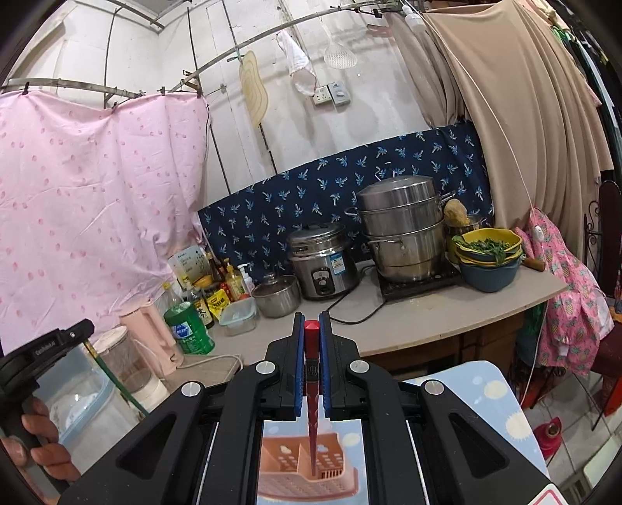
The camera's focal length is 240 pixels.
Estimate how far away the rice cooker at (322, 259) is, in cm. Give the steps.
Physical size ≈ 21.4 cm
Opposite edges: (293, 267), (349, 253)
Apparent size = √((349 - 293)² + (267 - 253)²) = 58 px
Depth = focal length × physical size / apparent size = 240 × 21.4 / 58 = 88.6 cm
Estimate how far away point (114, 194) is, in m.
0.67
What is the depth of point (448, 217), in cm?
76.9
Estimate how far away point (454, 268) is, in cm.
72.3
